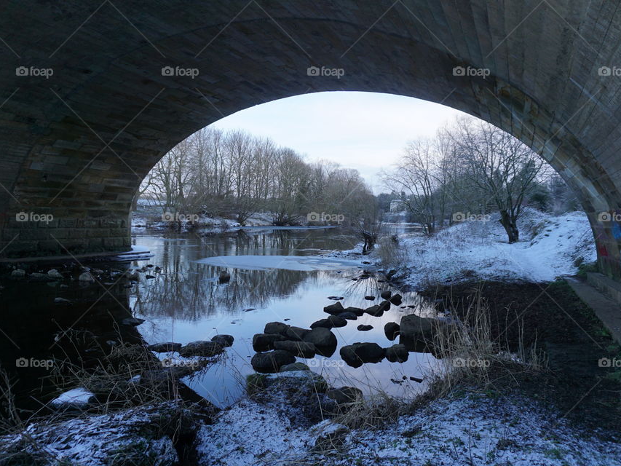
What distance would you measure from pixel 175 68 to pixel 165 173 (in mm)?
25857

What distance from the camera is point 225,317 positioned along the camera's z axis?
25.6ft

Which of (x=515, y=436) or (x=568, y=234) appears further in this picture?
(x=568, y=234)

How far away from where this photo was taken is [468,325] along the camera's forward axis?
16.7ft

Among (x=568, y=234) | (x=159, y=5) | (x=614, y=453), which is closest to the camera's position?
(x=614, y=453)

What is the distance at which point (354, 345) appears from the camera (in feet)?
19.1

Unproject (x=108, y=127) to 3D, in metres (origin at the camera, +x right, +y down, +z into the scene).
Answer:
(-5.64, -2.94, 11.67)

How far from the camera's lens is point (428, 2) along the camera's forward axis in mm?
4524

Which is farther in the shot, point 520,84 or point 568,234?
point 568,234

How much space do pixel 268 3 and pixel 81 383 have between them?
5.49m

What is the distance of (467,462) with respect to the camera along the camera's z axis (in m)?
2.60

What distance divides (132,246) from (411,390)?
15.1 m

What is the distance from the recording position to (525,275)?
32.4 ft

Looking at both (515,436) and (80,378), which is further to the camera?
(80,378)

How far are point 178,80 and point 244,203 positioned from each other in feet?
103

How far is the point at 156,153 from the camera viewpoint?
47.2ft

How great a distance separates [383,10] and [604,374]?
4858 millimetres

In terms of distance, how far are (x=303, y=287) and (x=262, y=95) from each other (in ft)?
16.9

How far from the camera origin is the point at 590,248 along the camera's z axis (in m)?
11.0

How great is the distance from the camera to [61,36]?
7163 mm

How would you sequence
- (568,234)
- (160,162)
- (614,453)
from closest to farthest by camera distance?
(614,453) < (568,234) < (160,162)

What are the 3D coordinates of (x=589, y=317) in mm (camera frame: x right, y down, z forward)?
(4177, 1260, 6232)

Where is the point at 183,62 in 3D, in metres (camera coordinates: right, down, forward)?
(-2.67, -3.58, 8.77)
